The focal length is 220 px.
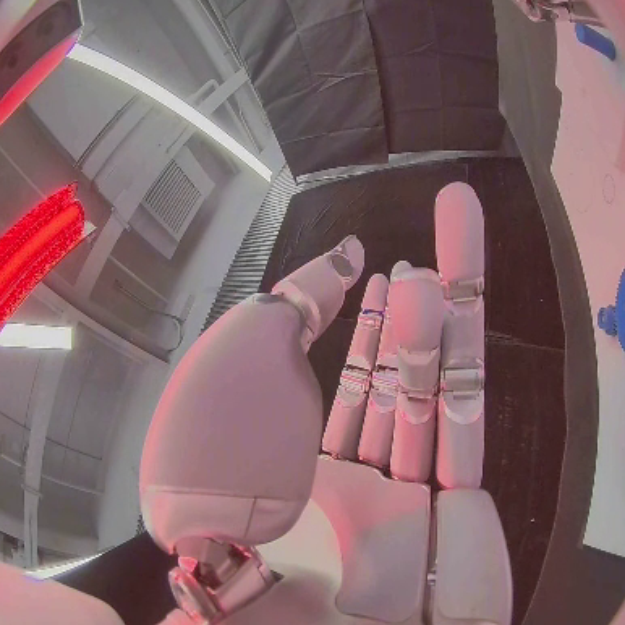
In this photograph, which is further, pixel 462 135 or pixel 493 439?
pixel 462 135

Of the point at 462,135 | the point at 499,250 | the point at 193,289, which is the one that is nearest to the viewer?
the point at 499,250

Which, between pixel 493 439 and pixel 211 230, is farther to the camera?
pixel 211 230

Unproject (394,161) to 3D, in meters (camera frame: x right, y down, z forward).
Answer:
(0.459, -0.695, 1.099)

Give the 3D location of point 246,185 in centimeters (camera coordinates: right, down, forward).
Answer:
(-60.2, -94.7, 187.0)

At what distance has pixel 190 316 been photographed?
1491 millimetres

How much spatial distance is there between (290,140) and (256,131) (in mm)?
1156

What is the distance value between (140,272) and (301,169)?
1243mm

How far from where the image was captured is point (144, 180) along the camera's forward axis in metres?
1.113

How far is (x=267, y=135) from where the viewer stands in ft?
6.855

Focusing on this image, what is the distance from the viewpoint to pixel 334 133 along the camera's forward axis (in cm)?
107.6

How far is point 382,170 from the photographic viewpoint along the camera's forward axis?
1.102m

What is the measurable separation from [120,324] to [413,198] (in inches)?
73.28

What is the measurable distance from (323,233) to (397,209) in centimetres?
37.7

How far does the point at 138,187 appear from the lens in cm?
108.6

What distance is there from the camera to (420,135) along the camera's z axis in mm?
965

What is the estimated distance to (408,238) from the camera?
0.853 m

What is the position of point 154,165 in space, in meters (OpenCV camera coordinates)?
(-1.059, -0.812, 1.149)

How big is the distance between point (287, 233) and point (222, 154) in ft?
3.547

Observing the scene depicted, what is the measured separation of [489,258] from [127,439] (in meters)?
2.203

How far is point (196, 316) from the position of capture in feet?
4.787

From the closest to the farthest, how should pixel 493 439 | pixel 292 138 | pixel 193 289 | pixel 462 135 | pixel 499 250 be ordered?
pixel 493 439 < pixel 499 250 < pixel 462 135 < pixel 292 138 < pixel 193 289

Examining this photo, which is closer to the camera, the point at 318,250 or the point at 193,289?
the point at 318,250
